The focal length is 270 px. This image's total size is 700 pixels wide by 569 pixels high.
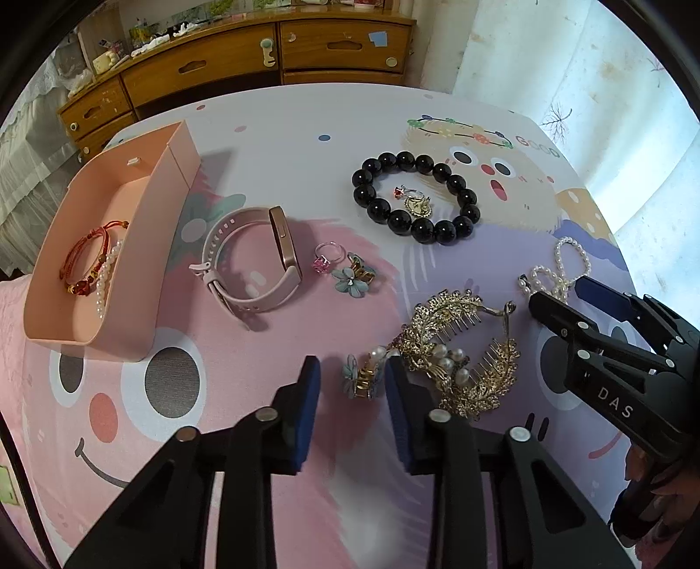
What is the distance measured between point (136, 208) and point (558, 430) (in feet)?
0.975

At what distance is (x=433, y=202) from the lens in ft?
0.602

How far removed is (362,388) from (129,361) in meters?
0.144

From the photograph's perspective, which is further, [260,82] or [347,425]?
[260,82]

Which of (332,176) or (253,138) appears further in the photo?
(253,138)

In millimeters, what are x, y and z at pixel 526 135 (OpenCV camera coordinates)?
(243, -222, 259)

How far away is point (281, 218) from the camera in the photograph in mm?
142

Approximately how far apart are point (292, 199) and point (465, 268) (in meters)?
0.126

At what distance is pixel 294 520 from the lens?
10.1 centimetres

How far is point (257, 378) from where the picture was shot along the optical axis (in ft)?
0.427

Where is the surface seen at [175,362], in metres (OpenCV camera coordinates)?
(-0.100, 0.038, 0.129)

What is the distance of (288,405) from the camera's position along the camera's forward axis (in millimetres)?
84

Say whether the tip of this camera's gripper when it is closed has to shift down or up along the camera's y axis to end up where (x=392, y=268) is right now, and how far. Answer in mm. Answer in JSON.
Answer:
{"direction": "up", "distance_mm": 52}

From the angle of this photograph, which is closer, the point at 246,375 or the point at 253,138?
the point at 246,375

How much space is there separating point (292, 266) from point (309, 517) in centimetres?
13.1

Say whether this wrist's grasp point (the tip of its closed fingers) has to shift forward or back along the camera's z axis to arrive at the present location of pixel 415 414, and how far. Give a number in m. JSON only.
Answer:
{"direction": "back", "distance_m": 0.051}

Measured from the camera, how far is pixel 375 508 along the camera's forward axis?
0.347 feet

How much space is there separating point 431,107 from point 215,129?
24.7cm

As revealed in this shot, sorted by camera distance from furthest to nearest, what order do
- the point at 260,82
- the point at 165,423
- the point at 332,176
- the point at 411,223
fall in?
the point at 260,82
the point at 332,176
the point at 411,223
the point at 165,423

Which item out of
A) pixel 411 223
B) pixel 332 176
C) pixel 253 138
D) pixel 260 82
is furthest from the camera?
pixel 260 82

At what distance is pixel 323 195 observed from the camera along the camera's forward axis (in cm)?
18.0

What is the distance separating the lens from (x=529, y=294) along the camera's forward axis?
0.158 meters

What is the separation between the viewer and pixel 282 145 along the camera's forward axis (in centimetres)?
20.4

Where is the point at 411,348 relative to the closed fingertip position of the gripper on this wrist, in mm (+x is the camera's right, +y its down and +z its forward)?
(33, -8, 6)

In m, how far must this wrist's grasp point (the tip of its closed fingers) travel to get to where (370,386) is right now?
0.015

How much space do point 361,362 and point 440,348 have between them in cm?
4.3

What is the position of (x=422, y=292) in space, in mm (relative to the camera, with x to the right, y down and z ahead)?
(44, -3, 154)
